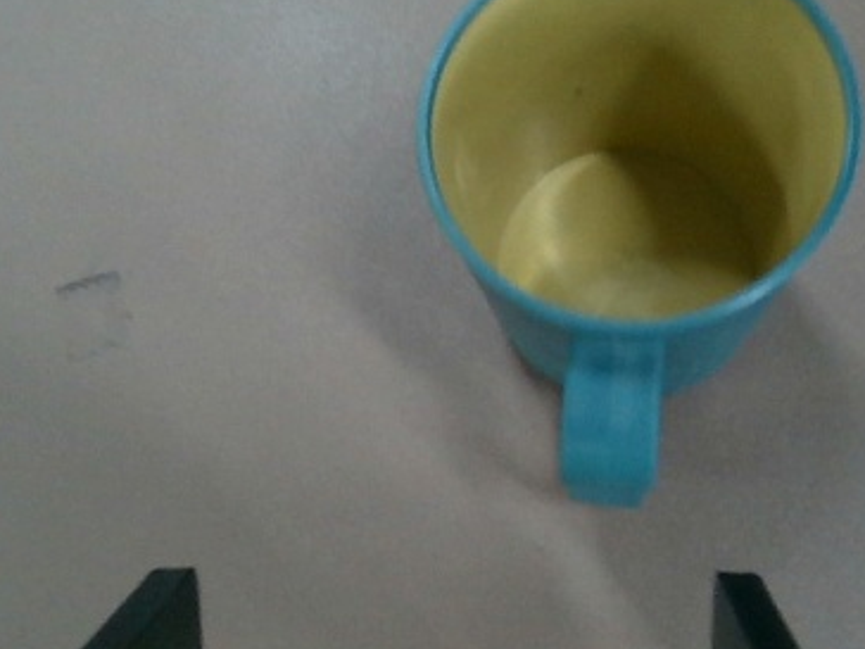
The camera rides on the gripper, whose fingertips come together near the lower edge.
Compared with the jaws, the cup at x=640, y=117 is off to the right.
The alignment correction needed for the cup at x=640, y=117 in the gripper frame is 4.5 centimetres to the right and 9.9 centimetres up.
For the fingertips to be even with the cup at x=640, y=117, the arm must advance 9.6 centimetres.
